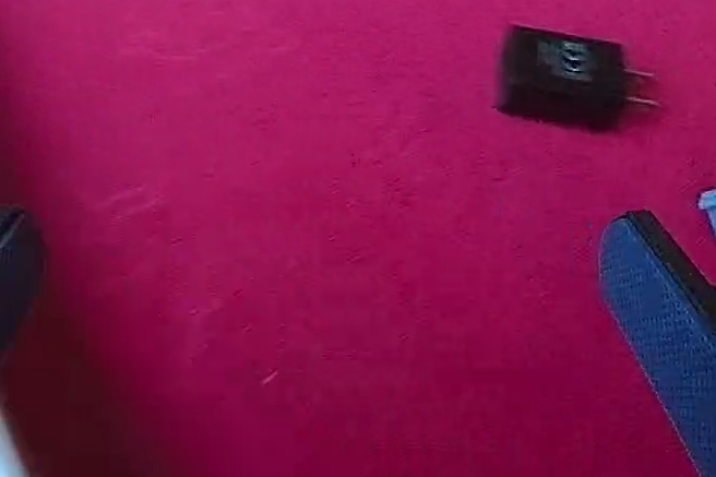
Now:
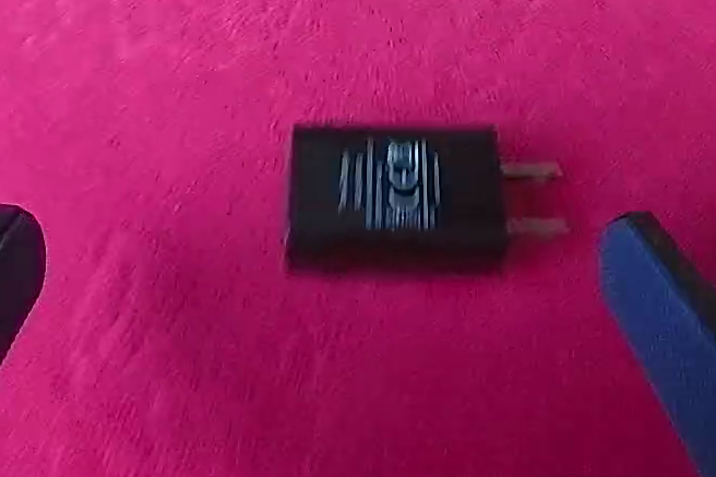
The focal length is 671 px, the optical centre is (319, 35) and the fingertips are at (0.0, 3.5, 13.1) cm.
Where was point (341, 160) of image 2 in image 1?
[538, 43]
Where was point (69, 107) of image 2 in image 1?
[354, 9]
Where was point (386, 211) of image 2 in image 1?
[564, 70]
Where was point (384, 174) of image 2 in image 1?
[562, 53]
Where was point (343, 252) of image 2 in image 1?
[530, 101]
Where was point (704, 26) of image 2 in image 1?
out of view
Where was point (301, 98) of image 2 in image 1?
[505, 19]
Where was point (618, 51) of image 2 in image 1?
[689, 34]
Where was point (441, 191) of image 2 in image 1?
[594, 68]
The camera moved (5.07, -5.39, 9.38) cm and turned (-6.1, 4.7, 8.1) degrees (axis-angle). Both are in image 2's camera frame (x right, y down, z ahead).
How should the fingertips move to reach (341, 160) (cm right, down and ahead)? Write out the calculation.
In image 1: (538, 43)
Lens distortion: small
Without the rotation = (538, 43) rotated by (6.1, -4.7, -8.1) degrees = (474, -54)
Parallax in y = -54 - 160 = -214 px
Pixels from centre = -54 - 35 = -89 px
Depth = (focal length · move down - pixels from centre · move ahead) / parallax = (671 · (-5.39) - (-89) · 9.38) / (-214) = (-3616.69 - (-834.82)) / (-214) = -2781.87 / (-214) = 13.0 cm
Right of the camera = (x - centre x) · depth / focal length = (341 - 319) · 13.0 / 671 = 0.4 cm
Down from the camera = (y - centre y) · depth / focal length = (160 - 35) · 13.0 / 671 = 2.4 cm
From the fingertips = (right, down, depth) - fingertips = (0.4, 2.4, 13.0) - (0.0, 3.5, 13.1) = (0.4, -1.1, -0.1) cm
Would closing now pinch that exact spot? maybe
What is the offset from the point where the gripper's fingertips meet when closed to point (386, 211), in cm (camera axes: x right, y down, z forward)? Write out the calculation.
In image 1: (564, 70)
Lens distortion: small
Without the rotation = (564, 70) rotated by (6.1, -4.7, -8.1) degrees = (501, -32)
Parallax in y = -32 - 211 = -243 px
Pixels from centre = -32 - 35 = -67 px
Depth = (focal length · move down - pixels from centre · move ahead) / parallax = (671 · (-5.39) - (-67) · 9.38) / (-243) = (-3616.69 - (-628.46)) / (-243) = -2988.23 / (-243) = 12.3 cm
Right of the camera = (x - centre x) · depth / focal length = (386 - 319) · 12.3 / 671 = 1.2 cm
Down from the camera = (y - centre y) · depth / focal length = (211 - 35) · 12.3 / 671 = 3.2 cm
From the fingertips = (right, down, depth) - fingertips = (1.2, 3.2, 12.3) - (0.0, 3.5, 13.1) = (1.2, -0.3, -0.8) cm
Would closing now pinch that exact spot? yes
